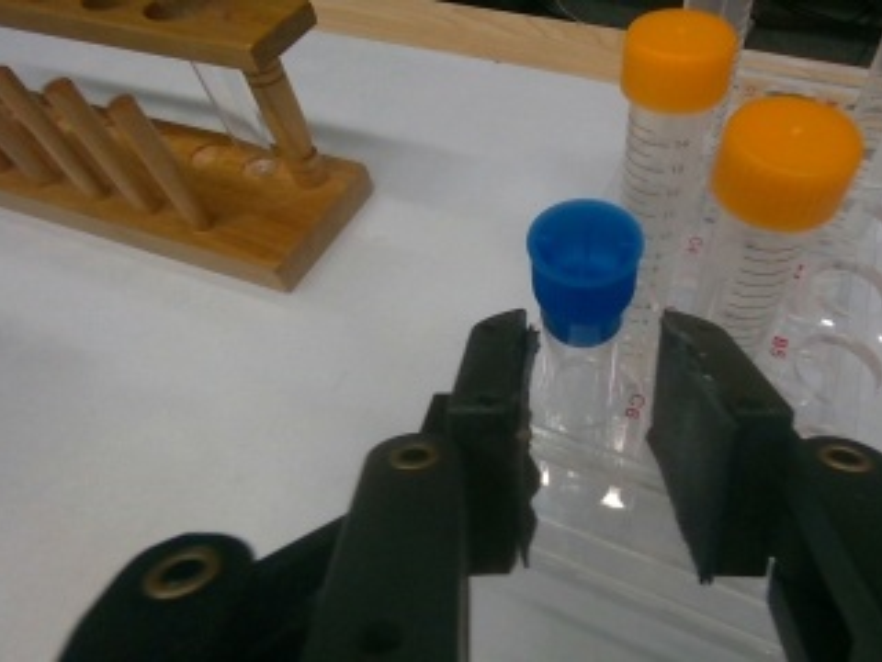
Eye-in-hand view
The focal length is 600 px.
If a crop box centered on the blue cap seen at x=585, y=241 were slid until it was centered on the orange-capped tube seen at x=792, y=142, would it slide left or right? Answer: right
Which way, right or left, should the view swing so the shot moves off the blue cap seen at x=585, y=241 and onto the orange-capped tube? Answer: right
